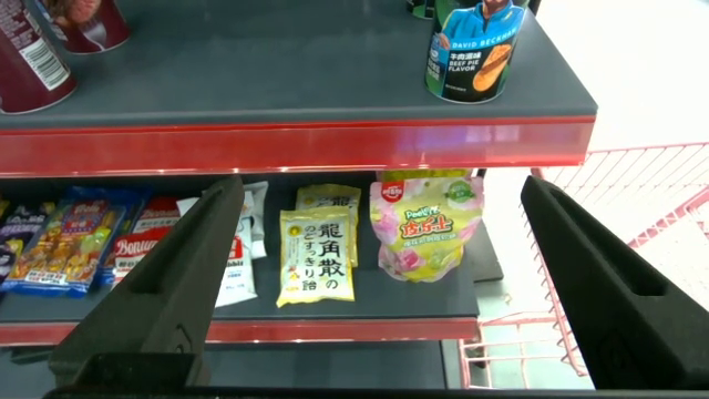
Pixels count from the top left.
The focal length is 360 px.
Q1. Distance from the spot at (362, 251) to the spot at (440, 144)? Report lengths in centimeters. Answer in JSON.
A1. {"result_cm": 48.4}

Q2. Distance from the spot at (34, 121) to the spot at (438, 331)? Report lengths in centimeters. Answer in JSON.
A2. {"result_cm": 67.5}

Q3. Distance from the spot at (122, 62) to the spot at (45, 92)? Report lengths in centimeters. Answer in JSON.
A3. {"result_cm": 7.9}

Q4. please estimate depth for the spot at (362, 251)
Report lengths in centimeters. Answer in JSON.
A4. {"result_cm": 75.7}

